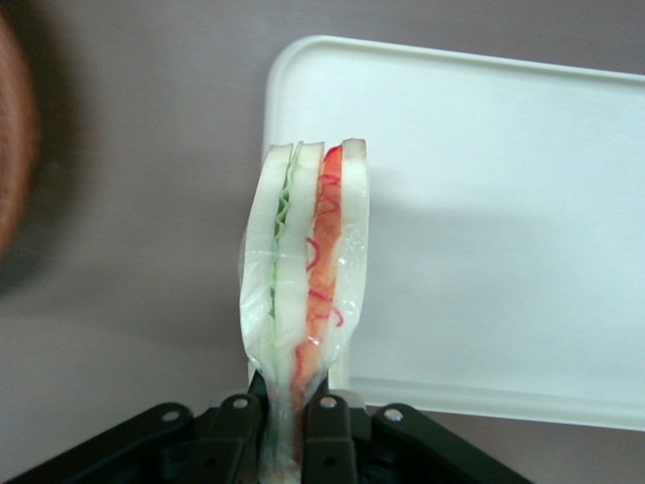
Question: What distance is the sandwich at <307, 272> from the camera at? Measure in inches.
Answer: 5.0

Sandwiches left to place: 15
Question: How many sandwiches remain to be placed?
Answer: There are 15 sandwiches left to place.

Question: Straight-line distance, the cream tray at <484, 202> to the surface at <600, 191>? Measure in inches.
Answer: 3.2

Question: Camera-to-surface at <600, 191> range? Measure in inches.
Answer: 10.9

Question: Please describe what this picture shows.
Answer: A black gripper holds a sandwich in clear wrapping by one end, beside a pale rectangular tray on a grey surface.

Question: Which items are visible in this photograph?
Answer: A wrapped sandwich, a white tray, black gripper jaws and part of a brown rounded object are visible on a grey surface.

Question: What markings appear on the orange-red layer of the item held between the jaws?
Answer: Curved, bright red lines

